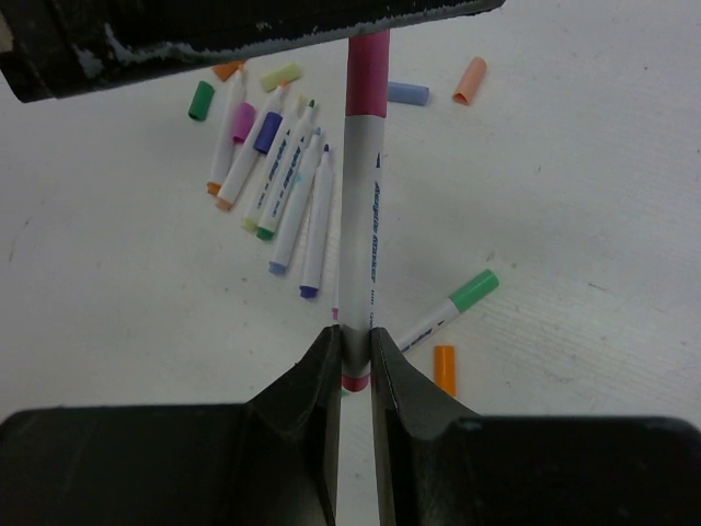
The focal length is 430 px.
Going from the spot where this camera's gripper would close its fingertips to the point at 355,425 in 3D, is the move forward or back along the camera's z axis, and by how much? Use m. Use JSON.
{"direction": "forward", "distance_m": 0.120}

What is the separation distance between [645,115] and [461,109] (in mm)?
114

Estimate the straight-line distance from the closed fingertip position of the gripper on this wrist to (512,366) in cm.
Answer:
14.5

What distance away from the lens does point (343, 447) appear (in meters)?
0.268

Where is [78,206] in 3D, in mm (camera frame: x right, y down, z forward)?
(-241, -54, 365)

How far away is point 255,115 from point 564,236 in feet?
0.799

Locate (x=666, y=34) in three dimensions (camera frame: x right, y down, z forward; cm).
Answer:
(19.8, -15.2, 27.5)

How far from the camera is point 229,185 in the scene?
0.320 metres

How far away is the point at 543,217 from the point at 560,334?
0.073 m

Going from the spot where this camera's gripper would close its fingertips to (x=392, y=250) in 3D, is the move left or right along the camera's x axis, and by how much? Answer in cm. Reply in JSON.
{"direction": "right", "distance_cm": 2.4}

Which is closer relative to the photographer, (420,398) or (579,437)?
(579,437)

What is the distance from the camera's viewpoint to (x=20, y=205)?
15.09 inches

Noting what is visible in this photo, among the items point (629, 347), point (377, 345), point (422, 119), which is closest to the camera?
point (377, 345)

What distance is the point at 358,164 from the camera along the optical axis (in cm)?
13.2

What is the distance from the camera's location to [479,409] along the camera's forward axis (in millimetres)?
254

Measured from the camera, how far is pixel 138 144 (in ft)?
1.193

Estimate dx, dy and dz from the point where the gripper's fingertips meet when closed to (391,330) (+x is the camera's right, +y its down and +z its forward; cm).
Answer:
(2.2, 2.1, 12.8)

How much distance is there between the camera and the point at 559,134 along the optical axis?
0.278 m

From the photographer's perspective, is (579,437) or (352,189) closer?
(579,437)

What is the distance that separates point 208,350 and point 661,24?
0.374 m

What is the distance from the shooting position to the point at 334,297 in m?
0.289

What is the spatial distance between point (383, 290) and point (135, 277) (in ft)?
0.650

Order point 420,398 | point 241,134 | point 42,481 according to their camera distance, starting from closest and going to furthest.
point 42,481 < point 420,398 < point 241,134

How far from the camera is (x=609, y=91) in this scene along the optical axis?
27.6 cm

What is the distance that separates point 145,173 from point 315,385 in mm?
329

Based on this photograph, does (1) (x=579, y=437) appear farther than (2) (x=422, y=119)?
No

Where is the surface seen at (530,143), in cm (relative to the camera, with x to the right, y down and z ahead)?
(11.3, -8.3, 28.1)
